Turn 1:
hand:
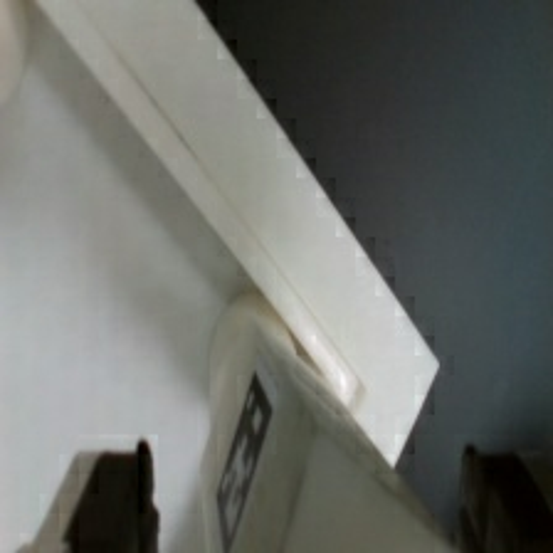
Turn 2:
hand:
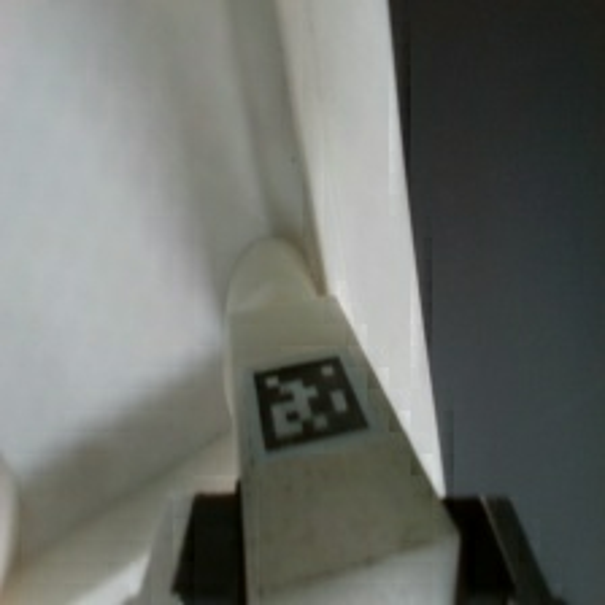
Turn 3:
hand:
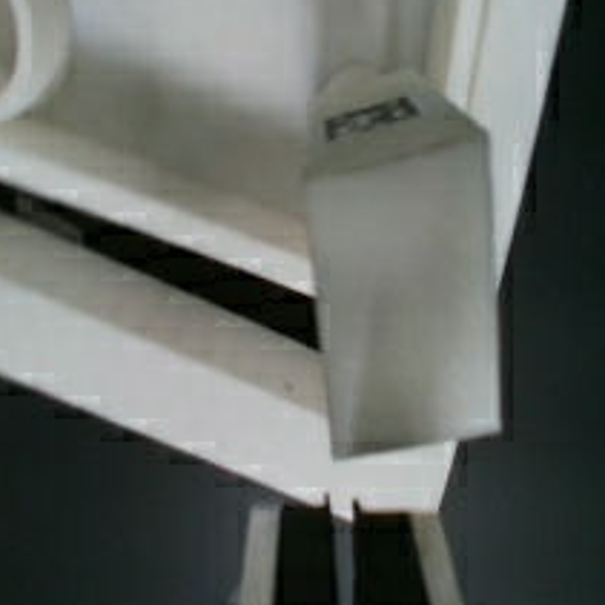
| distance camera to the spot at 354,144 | 8.8cm |
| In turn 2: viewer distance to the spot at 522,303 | 17.0cm |
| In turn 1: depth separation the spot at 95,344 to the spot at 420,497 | 3.9cm |
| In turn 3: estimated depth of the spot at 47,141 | 15.2cm |
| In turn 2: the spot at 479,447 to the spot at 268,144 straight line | 11.5cm |
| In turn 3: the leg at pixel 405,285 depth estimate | 8.2cm |
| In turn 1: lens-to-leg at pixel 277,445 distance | 7.1cm |
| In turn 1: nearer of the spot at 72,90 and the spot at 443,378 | the spot at 72,90 |
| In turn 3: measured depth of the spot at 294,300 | 17.4cm |
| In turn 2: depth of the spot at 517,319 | 17.2cm |
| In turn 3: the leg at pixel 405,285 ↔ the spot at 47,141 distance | 12.7cm |
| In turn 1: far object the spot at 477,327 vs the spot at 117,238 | the spot at 477,327 |
